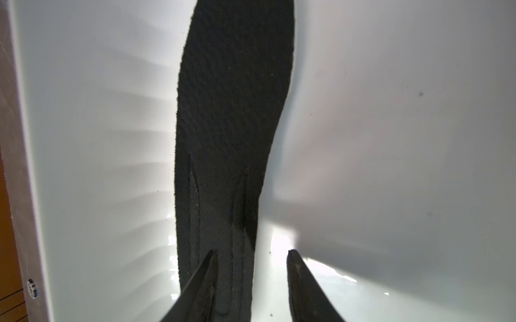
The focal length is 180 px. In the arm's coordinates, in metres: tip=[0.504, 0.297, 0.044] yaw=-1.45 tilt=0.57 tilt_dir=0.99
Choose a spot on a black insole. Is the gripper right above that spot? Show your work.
Black insole: at (239, 48)
Going straight down, the gripper lands at: (268, 240)
Gap right in the image ≈ -0.014 m
Gap up in the image ≈ 0.106 m
Image right, in the arm's axes = (cos(yaw), sin(yaw)) = (cos(-1.45), sin(-1.45)) = (0.121, -0.993)
Image up, in the arm's axes = (-sin(yaw), cos(yaw)) = (0.993, 0.121)
Move = gap right × image right + gap up × image up = -0.014 × (0.121, -0.993) + 0.106 × (0.993, 0.121) = (0.104, 0.027) m
Target = tip + move = (0.504, 0.297) + (0.104, 0.027) = (0.608, 0.324) m
Length of the move = √(0.104² + 0.027²) = 0.107 m
Lined up (within 0.02 m)? 0.107 ≥ 0.02, so no
